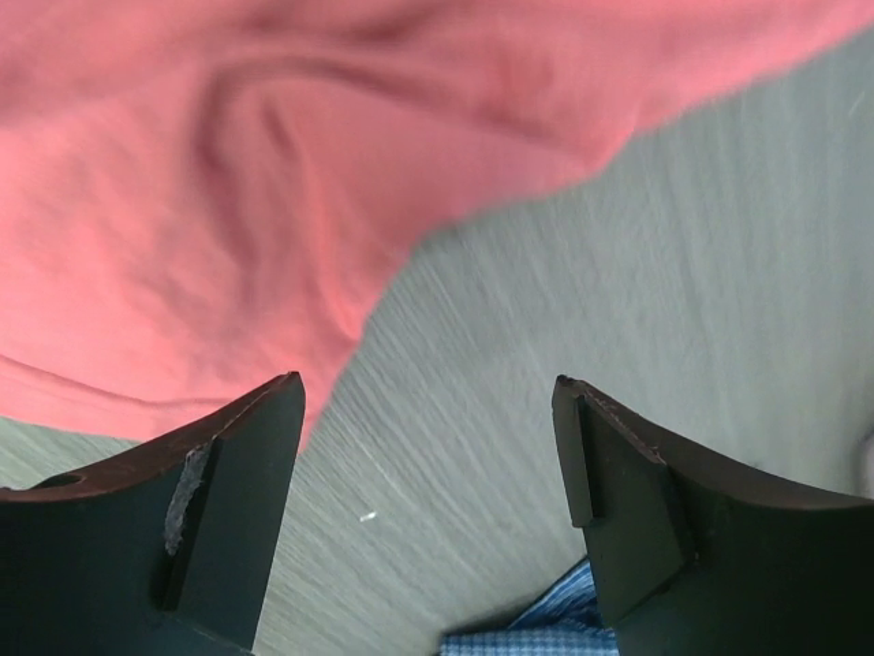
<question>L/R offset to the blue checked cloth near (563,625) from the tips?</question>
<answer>The off-center distance of the blue checked cloth from the gripper centerline is 78 millimeters right.</answer>
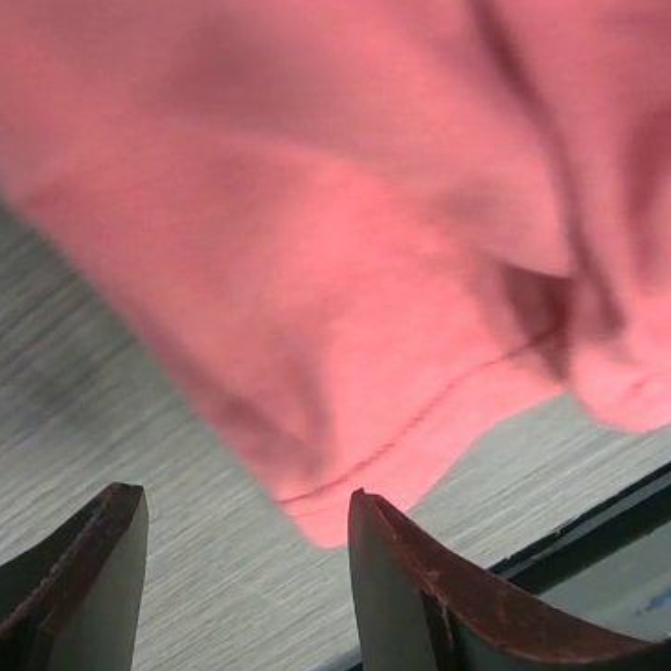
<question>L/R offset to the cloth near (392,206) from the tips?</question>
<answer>The off-center distance of the cloth from the gripper centerline is 27 millimeters right.</answer>
